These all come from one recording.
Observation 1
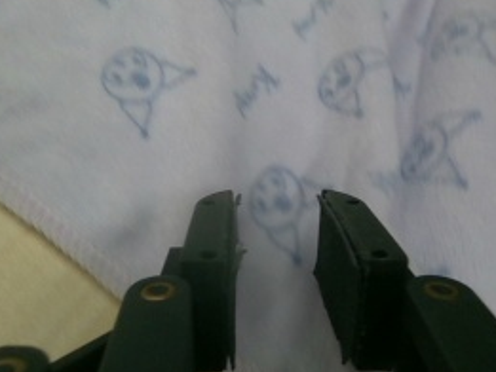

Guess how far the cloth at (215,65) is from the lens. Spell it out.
Fifteen centimetres
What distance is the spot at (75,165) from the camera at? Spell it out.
Ten centimetres
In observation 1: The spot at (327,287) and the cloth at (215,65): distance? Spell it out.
Nine centimetres
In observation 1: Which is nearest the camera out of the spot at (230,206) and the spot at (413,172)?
The spot at (230,206)
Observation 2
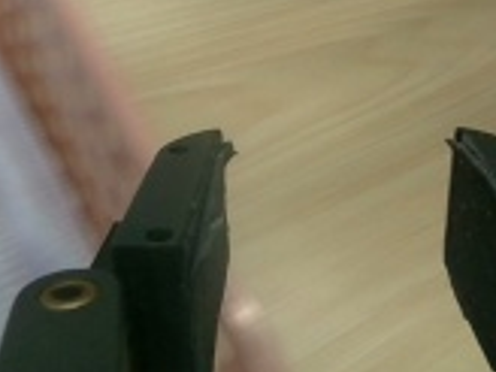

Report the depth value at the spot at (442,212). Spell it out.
Twenty-six centimetres
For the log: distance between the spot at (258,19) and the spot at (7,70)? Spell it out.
Twelve centimetres
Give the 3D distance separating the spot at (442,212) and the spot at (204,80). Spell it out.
Eleven centimetres
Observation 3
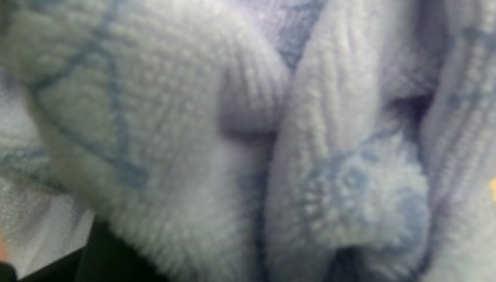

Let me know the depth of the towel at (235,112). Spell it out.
Six centimetres
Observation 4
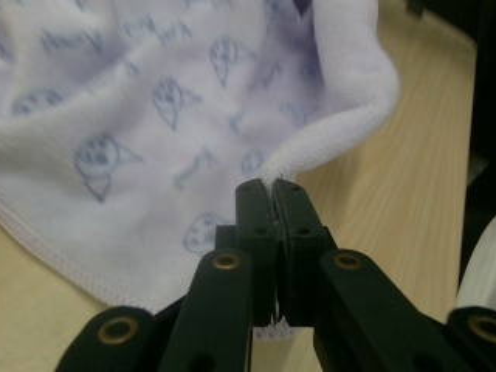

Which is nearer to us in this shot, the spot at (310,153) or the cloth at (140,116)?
The spot at (310,153)
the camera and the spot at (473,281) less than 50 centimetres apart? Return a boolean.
True
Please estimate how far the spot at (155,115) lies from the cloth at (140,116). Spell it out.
One centimetre
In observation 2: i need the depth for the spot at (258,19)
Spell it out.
Thirty-one centimetres
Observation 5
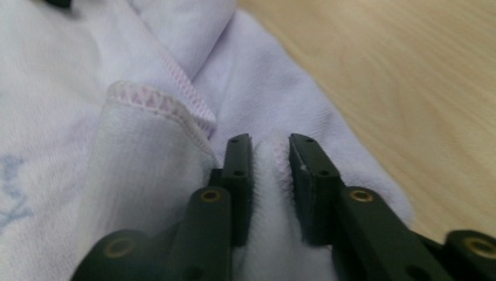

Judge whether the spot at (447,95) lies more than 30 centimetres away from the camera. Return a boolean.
False
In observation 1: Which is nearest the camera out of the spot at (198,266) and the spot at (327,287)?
The spot at (198,266)
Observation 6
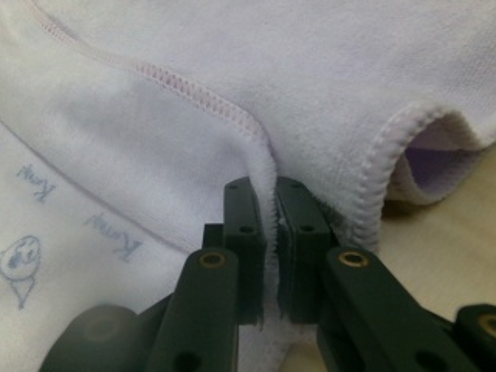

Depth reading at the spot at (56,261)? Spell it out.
Thirteen centimetres
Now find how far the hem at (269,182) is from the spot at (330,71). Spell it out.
Six centimetres
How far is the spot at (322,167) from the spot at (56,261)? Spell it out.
Eleven centimetres
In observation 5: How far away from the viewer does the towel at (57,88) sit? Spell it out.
Fifteen centimetres
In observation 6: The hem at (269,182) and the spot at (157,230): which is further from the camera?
The spot at (157,230)
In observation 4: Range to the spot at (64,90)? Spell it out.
Thirteen centimetres
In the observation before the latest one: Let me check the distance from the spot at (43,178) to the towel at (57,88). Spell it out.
Seven centimetres
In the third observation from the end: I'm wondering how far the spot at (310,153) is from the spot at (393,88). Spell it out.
Six centimetres
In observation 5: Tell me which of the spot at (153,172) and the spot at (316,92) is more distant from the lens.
The spot at (316,92)
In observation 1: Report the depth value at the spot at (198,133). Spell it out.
Thirteen centimetres
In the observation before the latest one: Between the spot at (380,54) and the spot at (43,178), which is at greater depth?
The spot at (380,54)
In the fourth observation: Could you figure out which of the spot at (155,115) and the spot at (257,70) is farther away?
The spot at (257,70)
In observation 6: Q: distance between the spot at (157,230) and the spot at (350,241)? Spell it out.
Seven centimetres
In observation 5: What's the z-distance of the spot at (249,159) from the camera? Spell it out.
Nine centimetres
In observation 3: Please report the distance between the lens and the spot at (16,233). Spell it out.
Ten centimetres
